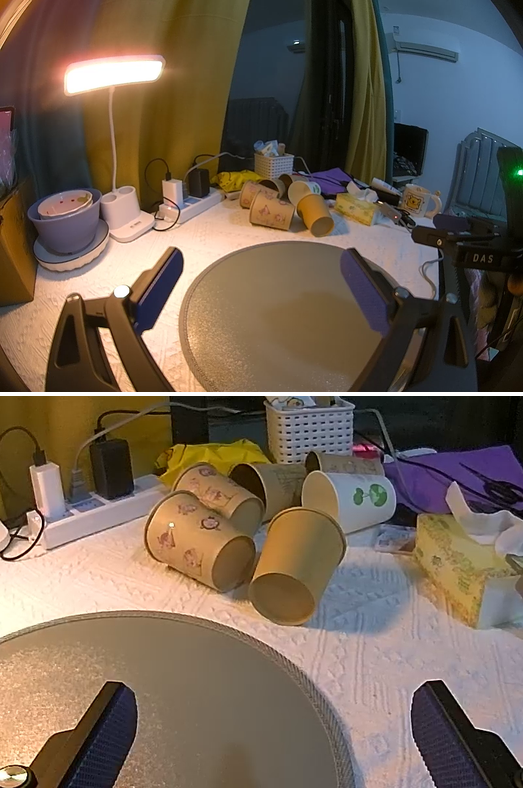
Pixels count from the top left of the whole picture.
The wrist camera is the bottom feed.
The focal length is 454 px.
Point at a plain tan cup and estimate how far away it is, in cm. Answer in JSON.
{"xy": [297, 563], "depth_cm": 33.2}
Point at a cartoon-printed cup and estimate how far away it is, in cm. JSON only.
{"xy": [199, 550], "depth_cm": 36.9}
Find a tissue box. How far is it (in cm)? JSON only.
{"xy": [464, 563], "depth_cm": 34.9}
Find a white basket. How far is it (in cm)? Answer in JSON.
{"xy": [310, 430], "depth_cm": 53.6}
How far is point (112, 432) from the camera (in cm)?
51.7
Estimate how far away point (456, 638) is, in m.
0.325
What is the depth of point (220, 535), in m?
0.370
